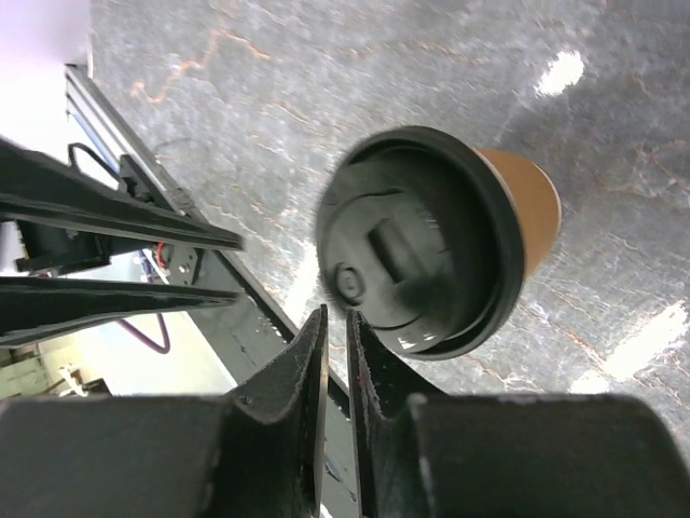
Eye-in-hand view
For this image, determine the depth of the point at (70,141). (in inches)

27.0 in

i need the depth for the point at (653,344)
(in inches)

7.5 in

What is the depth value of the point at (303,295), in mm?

358 mm

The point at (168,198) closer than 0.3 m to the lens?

No

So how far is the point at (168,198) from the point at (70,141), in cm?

34.1 cm

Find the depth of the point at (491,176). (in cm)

12.9 cm

